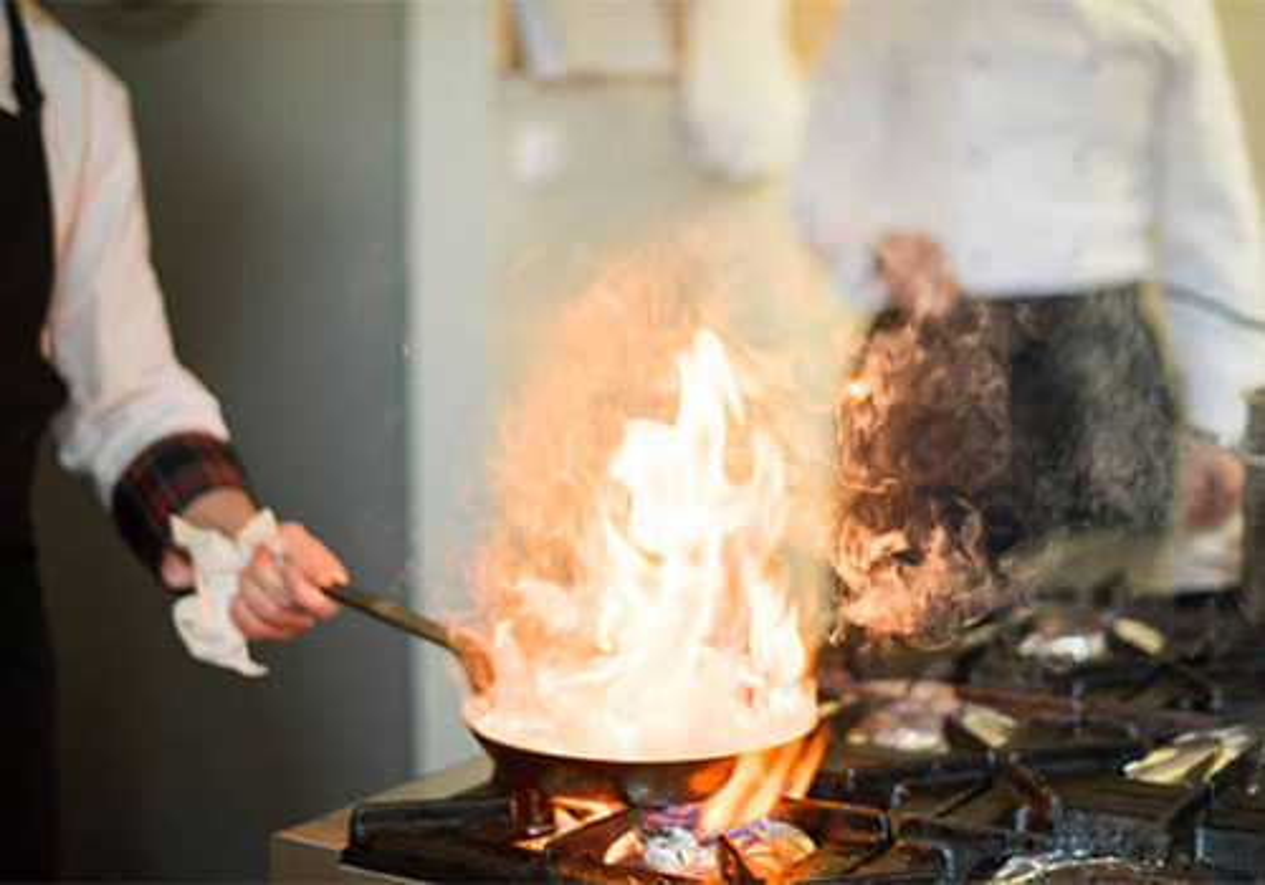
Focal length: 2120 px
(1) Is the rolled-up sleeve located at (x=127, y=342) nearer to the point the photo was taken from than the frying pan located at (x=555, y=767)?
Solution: no
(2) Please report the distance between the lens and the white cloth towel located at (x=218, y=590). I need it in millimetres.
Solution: The camera is 1772 mm from the white cloth towel located at (x=218, y=590).
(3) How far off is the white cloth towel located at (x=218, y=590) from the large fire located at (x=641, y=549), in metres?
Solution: Around 0.356 m, point to point.
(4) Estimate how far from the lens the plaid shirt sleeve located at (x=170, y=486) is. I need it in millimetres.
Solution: I'd say 1915 mm.
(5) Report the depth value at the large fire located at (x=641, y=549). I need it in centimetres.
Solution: Looks like 173.3 cm.
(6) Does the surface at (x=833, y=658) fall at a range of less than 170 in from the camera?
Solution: yes
